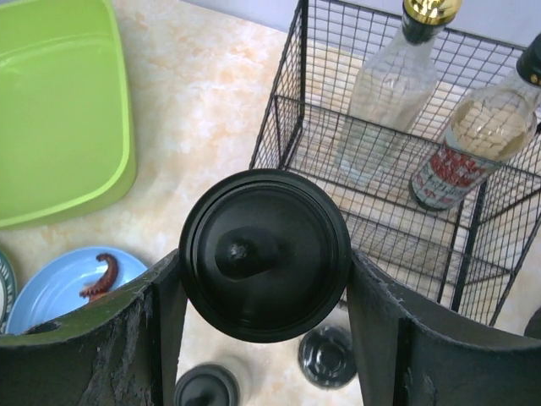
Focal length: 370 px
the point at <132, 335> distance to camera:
8.4cm
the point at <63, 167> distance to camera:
54.8cm
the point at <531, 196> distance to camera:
32.2cm
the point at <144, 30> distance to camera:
62.9cm
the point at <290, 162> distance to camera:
52.1cm
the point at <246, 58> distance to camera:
59.4cm
